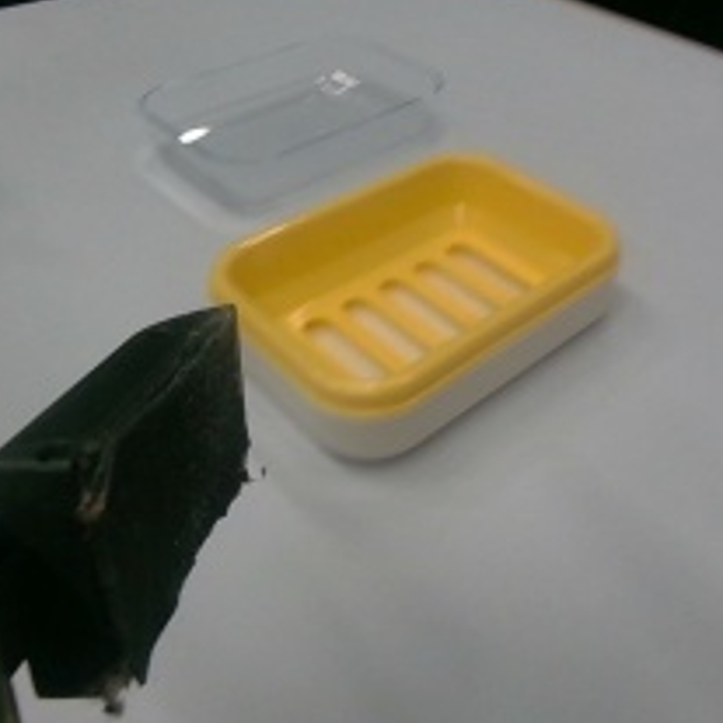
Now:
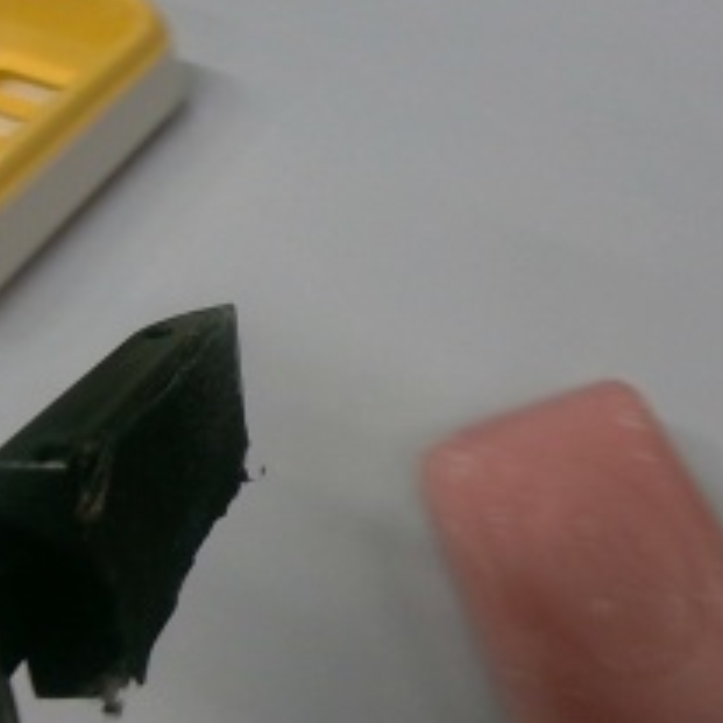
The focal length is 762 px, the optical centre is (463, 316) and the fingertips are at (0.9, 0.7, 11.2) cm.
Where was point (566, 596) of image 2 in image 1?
out of view
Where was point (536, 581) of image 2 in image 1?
out of view
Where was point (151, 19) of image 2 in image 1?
[613, 245]
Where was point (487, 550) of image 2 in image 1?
out of view
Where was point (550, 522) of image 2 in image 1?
out of view
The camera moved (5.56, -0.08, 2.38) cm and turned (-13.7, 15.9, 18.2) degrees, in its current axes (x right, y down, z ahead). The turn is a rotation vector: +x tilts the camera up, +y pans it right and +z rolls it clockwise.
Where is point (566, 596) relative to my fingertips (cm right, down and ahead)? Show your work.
In image 1: out of view, so can't triangulate
Depth by eye ≈ 14.2 cm
Right of the camera = (x − centre x) × depth / focal length = (566 − 463) × 14.2 / 762 = 1.9 cm
Down from the camera = (y − centre y) × depth / focal length = (596 − 316) × 14.2 / 762 = 5.2 cm
Offset = (right, down, depth) − fingertips = (1.9, 5.2, 14.2) − (0.9, 0.7, 11.2) = (1.0, 4.5, 3.0) cm
Is that point where the fingertips would close? no
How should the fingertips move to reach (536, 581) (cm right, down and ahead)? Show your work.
In image 1: out of view, so can't triangulate
Depth by eye ≈ 14.4 cm
Right of the camera = (x − centre x) × depth / focal length = (536 − 463) × 14.4 / 762 = 1.4 cm
Down from the camera = (y − centre y) × depth / focal length = (581 − 316) × 14.4 / 762 = 5.0 cm
Offset = (right, down, depth) − fingertips = (1.4, 5.0, 14.4) − (0.9, 0.7, 11.2) = (0.5, 4.3, 3.2) cm
Is that point where the fingertips would close? no
